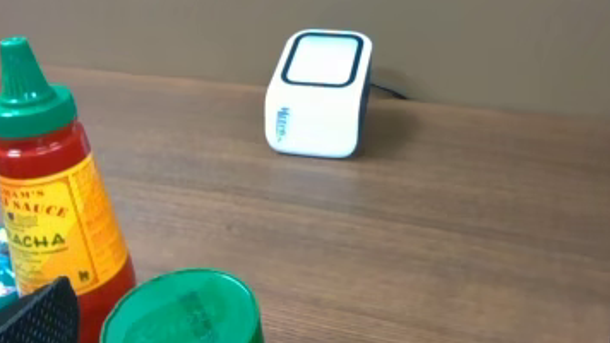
Suppose the bottle at pixel x=67, y=240 is centered in the frame; which way should the camera turn to center the white scanner at pixel x=314, y=103 instead, left or right? Answer: right
Looking from the camera, should the label 'the bottle at pixel x=67, y=240 is on the left of the white scanner at pixel x=314, y=103' be rejected? Answer: no
